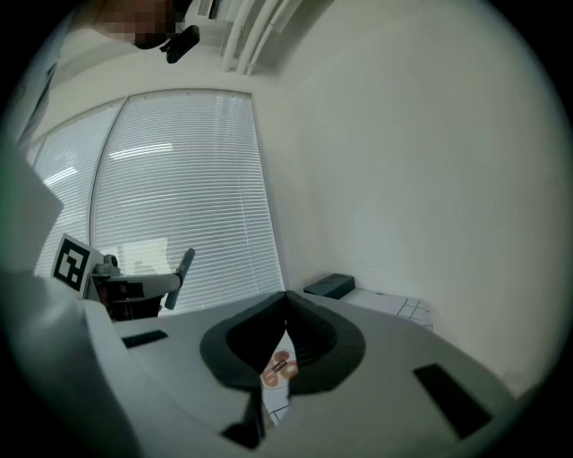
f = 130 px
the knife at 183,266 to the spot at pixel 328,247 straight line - 741 millimetres.
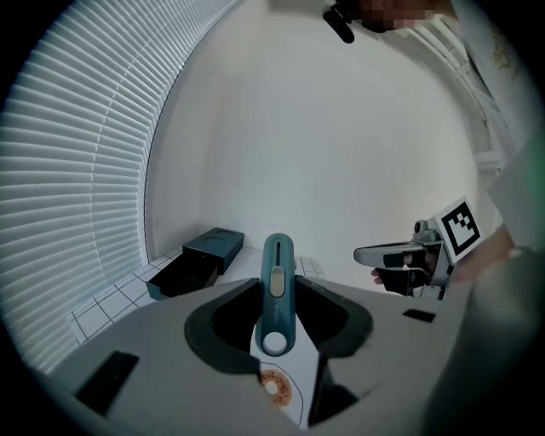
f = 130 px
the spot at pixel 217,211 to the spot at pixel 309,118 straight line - 607 millimetres.
